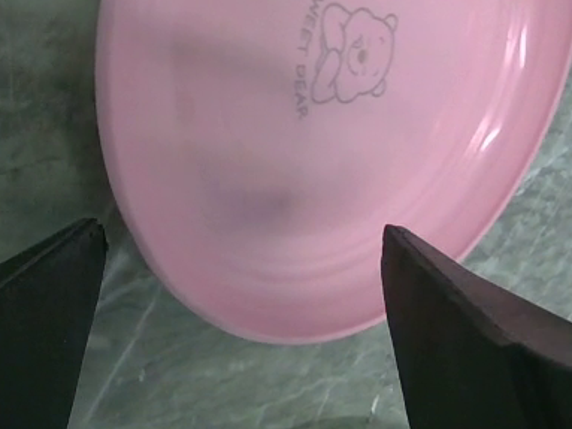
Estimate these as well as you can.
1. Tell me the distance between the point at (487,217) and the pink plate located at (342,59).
About 10.1 cm.
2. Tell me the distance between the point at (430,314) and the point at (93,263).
About 7.9 cm.
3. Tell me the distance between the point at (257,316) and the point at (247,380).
About 5.9 cm.
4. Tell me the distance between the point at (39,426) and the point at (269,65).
About 11.9 cm.
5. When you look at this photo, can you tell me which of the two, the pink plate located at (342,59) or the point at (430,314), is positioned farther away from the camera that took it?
The pink plate located at (342,59).
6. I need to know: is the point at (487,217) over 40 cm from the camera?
No.
